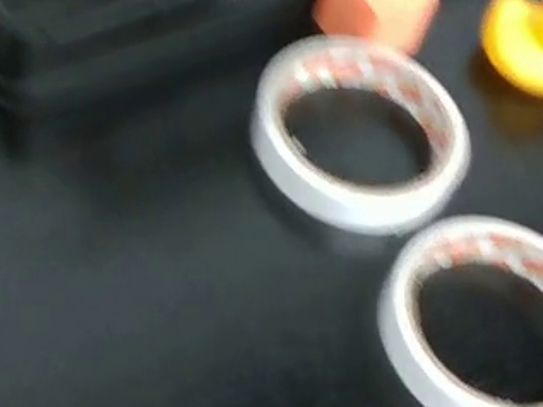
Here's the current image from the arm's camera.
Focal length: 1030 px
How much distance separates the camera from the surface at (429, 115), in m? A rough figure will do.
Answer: about 0.50 meters
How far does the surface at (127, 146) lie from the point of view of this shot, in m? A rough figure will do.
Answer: about 0.47 meters
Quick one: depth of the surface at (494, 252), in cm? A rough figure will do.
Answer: about 47 centimeters
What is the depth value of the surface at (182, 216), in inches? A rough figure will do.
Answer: about 18 inches
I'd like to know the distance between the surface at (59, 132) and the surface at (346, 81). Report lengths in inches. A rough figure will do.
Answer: about 6 inches
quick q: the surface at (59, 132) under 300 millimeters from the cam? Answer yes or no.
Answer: no
